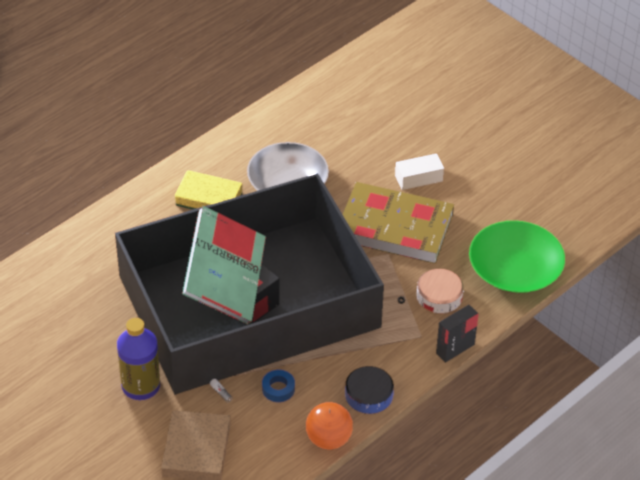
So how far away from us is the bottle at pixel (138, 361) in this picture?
about 3.08 m
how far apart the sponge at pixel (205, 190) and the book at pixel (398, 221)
about 0.38 m
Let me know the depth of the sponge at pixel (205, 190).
about 3.47 m
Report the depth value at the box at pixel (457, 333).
about 3.19 m
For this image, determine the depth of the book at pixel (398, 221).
about 3.42 m
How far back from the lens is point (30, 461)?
about 3.07 m
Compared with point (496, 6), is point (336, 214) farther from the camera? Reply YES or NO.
NO
